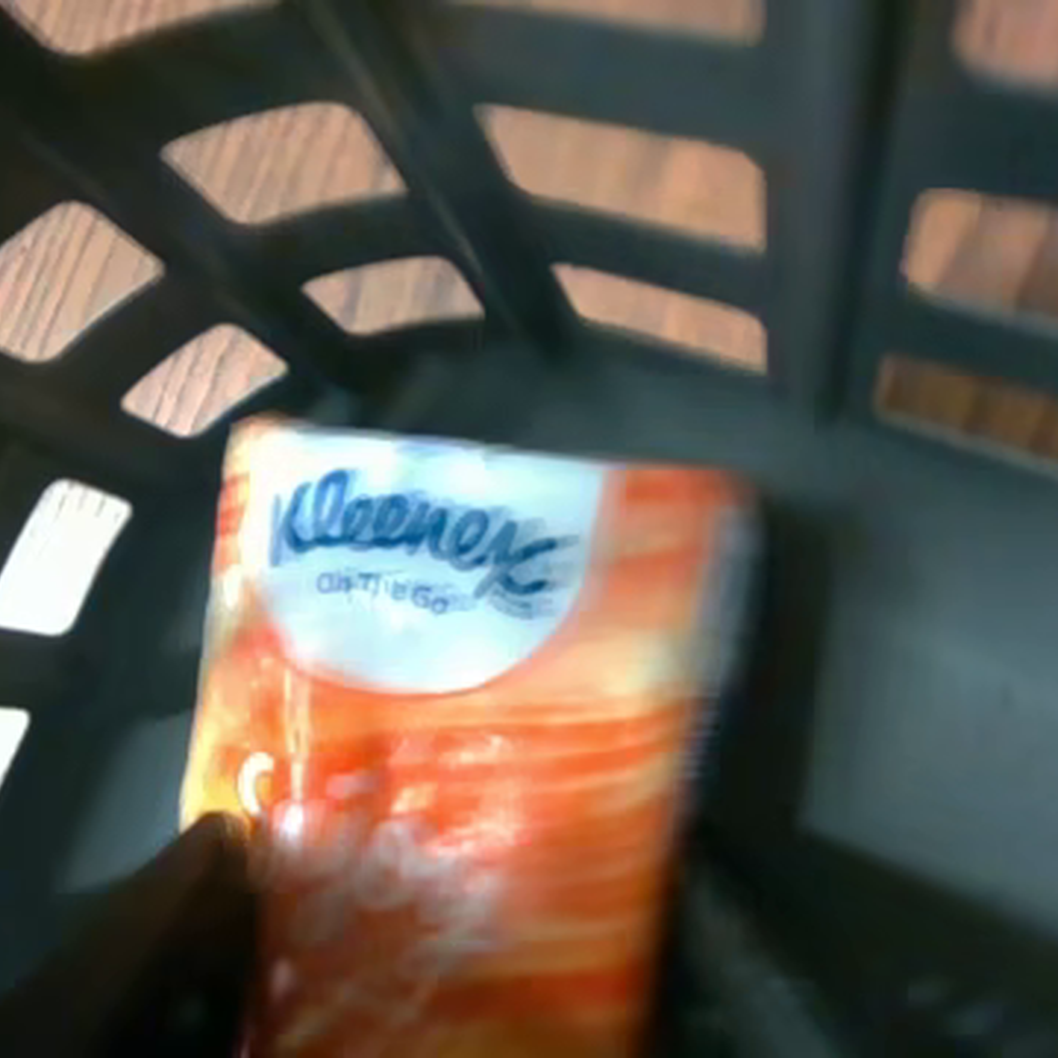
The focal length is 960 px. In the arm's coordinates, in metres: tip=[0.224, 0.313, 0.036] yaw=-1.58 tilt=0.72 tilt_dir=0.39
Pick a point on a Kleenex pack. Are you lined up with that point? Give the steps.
Kleenex pack: pixel (454, 768)
Where the gripper would land, going straight down: (434, 868)
Error right in the image ≈ 0.007 m
Error up in the image ≈ 0.010 m
Image right, in the arm's axes = (cos(yaw), sin(yaw)) = (cos(-1.58), sin(-1.58)) = (-0.009, -1.000)
Image up, in the arm's axes = (-sin(yaw), cos(yaw)) = (1.000, -0.009)
Move = error right · image right + error up · image up = 0.007 · (-0.009, -1.000) + 0.010 · (1.000, -0.009) = (0.010, -0.007) m
Target = tip + move = (0.224, 0.313) + (0.010, -0.007) = (0.234, 0.306) m
Distance to move = √(0.010² + (-0.007)²) = 0.012 m
Lined up (within 0.02 m)? 0.012 < 0.02, so yes
